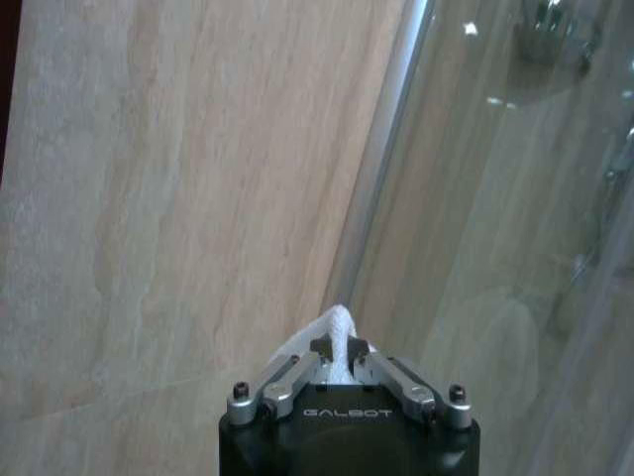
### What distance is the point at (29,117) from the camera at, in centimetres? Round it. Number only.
27

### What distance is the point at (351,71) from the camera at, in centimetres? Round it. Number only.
53

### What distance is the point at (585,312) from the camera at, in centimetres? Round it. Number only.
43

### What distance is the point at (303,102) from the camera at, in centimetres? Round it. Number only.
47

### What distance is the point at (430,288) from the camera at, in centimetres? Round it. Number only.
56

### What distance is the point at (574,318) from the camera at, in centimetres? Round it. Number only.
44

